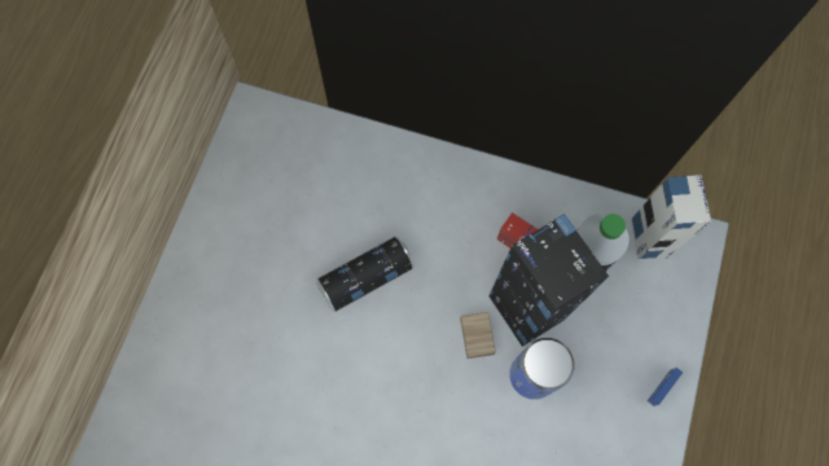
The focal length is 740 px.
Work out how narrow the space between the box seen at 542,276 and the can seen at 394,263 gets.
114 millimetres.

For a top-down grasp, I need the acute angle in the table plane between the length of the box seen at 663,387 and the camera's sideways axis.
49 degrees.

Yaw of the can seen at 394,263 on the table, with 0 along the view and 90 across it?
58 degrees.

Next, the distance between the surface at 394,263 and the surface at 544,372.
256 millimetres.

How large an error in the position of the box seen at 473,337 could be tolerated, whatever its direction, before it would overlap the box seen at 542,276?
17 millimetres.

